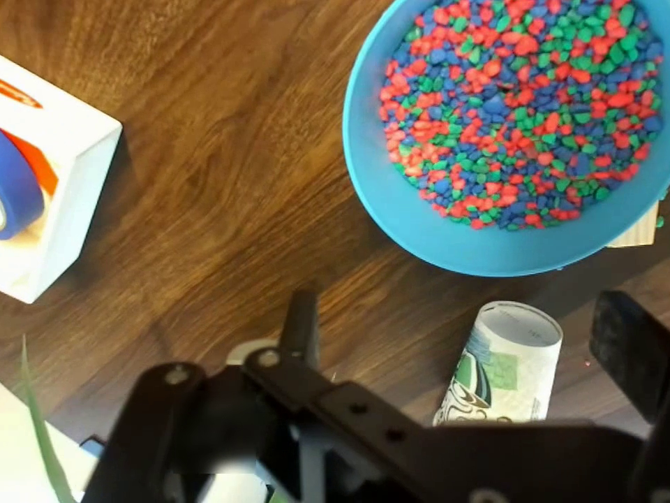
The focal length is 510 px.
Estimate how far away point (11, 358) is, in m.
0.495
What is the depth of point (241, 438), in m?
0.115
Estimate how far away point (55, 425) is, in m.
0.545
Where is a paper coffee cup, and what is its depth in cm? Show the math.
Location: (502, 383)
Endpoints: (459, 360), (553, 379)
Apparent size = √((553 - 459)² + (379 - 360)²) = 96 px
True size ≈ 6.7 cm
Distance = focal length × true size / apparent size = 510 × 6.7 / 96 = 35.6 cm
